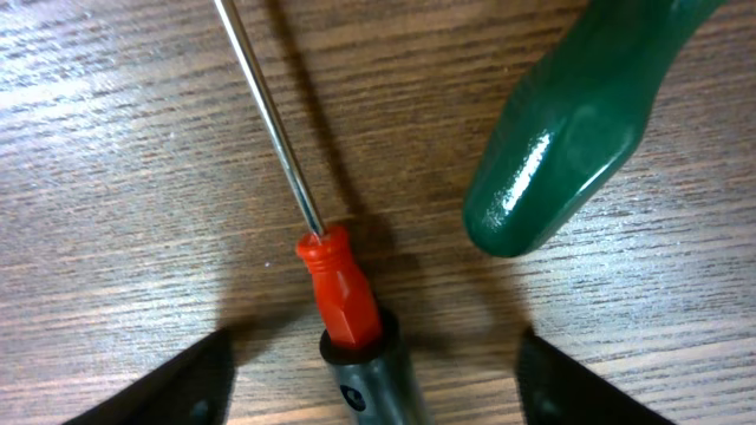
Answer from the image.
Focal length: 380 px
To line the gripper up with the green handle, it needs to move 29 millimetres right.
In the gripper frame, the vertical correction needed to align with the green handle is 59 millimetres up.
